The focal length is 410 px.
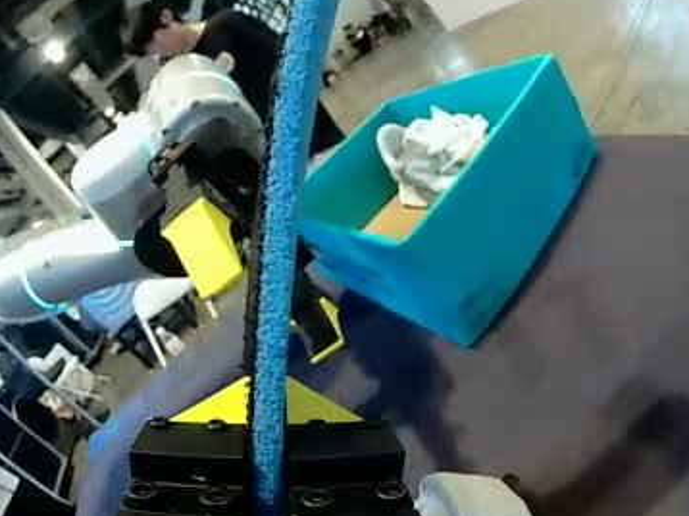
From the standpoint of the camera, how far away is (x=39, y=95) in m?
5.248

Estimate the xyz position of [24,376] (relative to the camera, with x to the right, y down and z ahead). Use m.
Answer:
(-2.767, 1.138, 2.658)

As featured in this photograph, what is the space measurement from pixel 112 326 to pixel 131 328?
0.673ft

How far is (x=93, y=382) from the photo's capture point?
3.459m

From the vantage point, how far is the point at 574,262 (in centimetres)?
35.1

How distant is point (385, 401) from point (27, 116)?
794.7 centimetres

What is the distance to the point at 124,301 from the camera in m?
2.909

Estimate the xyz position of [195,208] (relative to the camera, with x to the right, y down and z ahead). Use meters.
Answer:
(-0.065, -0.021, 0.169)

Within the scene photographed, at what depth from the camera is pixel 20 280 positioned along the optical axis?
39.2 centimetres

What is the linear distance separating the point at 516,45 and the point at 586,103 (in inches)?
71.27

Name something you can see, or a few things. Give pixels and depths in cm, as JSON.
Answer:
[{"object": "insole", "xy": [291, 143], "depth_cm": 6.6}]

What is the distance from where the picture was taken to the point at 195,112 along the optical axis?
0.293 m

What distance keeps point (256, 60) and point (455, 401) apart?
1299 mm

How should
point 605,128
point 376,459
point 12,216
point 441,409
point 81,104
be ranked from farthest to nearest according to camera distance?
point 81,104, point 12,216, point 605,128, point 441,409, point 376,459

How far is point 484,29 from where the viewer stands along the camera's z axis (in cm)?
436.0

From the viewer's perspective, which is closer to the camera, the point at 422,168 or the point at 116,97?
the point at 422,168

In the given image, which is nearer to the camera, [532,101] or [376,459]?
[376,459]

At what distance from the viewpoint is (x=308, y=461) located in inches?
2.99
